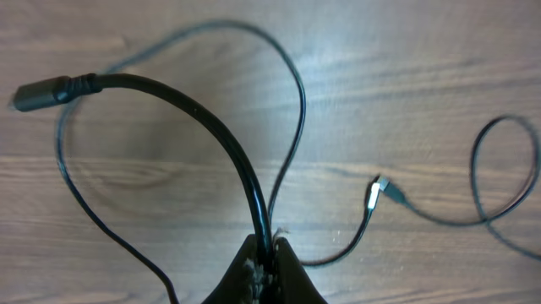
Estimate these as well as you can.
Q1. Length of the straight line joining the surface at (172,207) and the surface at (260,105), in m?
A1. approx 0.148 metres

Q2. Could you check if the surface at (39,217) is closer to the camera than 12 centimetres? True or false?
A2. false

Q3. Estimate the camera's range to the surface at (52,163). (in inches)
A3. About 11.2 inches.

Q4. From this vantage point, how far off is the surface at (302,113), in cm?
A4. About 29.3 centimetres from the camera.

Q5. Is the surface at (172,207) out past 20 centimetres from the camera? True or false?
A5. true

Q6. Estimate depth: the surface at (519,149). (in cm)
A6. Somewhere near 32.1 centimetres.

